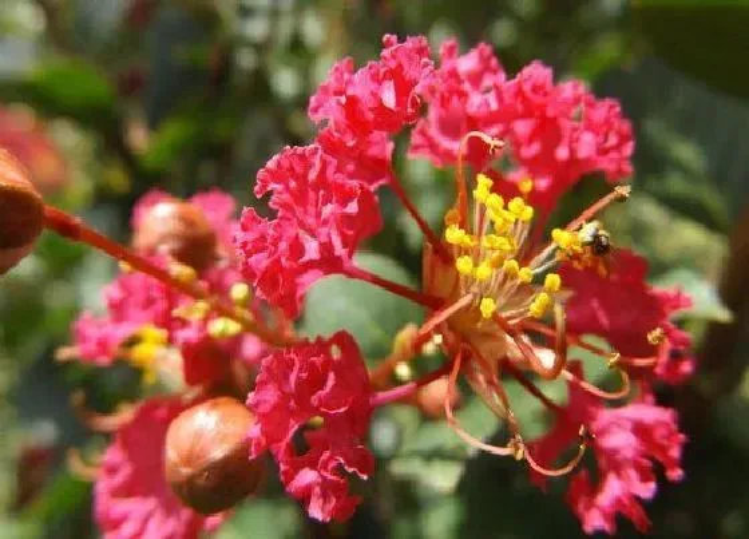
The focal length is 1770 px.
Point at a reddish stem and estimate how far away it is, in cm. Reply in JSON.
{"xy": [149, 268], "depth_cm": 13.7}
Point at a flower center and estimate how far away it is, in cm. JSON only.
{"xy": [500, 256], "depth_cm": 13.8}
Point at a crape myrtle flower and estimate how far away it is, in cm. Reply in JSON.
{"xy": [467, 273], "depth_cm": 13.7}
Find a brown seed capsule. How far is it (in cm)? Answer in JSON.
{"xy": [211, 456], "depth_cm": 13.3}
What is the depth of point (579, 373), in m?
0.141
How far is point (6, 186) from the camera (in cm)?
12.6
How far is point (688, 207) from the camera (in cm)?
17.6
